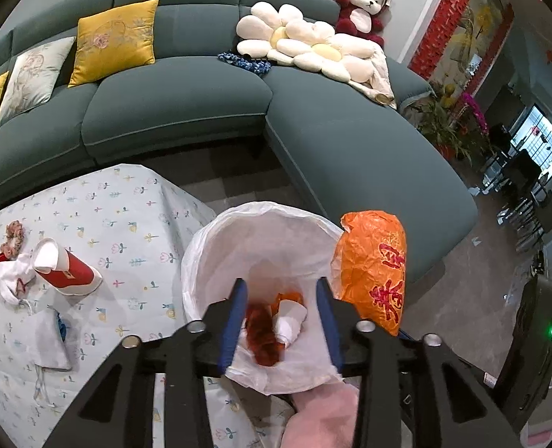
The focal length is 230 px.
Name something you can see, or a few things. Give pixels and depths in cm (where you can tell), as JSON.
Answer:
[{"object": "orange-red crumpled wrapper", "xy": [263, 335], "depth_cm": 36.4}, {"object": "floral tablecloth", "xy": [130, 213], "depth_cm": 29.8}, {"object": "tipped red paper cup", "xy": [66, 270]}, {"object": "teal sofa", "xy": [175, 97], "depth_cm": 61.7}]

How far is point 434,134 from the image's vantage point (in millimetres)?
1235

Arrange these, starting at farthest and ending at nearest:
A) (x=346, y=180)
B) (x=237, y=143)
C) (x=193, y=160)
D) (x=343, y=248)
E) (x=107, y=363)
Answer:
(x=237, y=143), (x=193, y=160), (x=346, y=180), (x=343, y=248), (x=107, y=363)

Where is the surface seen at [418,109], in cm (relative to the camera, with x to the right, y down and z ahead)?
(100.5, -81.3, 123.9)

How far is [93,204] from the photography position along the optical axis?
28.6 centimetres

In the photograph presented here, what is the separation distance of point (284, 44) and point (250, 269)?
111.8cm

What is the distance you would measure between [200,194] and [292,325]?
67.9 centimetres

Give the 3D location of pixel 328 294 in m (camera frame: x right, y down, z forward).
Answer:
(0.026, 0.035, 0.107)

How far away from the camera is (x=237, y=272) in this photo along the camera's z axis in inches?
16.80

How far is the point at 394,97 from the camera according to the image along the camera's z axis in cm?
99.2

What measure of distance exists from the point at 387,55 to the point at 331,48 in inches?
23.06

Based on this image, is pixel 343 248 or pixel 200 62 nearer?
pixel 343 248

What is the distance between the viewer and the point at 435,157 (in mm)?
749

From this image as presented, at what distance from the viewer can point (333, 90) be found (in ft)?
2.658

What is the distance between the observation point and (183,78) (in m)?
0.656

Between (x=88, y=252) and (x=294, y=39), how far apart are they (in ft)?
4.271

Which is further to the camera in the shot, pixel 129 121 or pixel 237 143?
pixel 237 143

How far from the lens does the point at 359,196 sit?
20.88 inches
